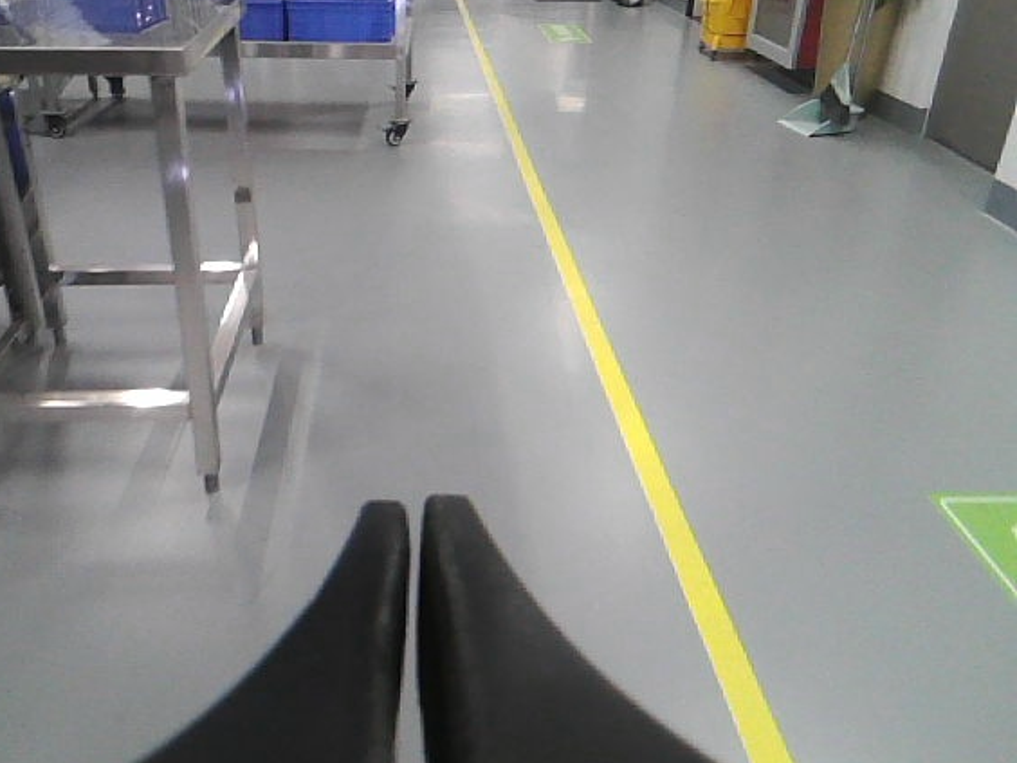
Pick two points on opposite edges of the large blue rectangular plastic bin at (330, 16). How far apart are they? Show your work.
Actual size ≈ 41.6 cm
Opposite edges: (287, 16), (393, 16)
Size in pixels = 393 - 287 = 106 px
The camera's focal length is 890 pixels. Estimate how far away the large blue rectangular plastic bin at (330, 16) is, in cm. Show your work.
Depth = focal length * actual size / size in pixels = 890 * 41.6 / 106 = 349.3 cm
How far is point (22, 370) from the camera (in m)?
2.013
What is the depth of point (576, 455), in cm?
173.8
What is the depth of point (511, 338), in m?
2.166
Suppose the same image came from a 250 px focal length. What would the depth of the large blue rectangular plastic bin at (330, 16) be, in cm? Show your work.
Depth = focal length * actual size / size in pixels = 250 * 41.6 / 106 = 98.1 cm
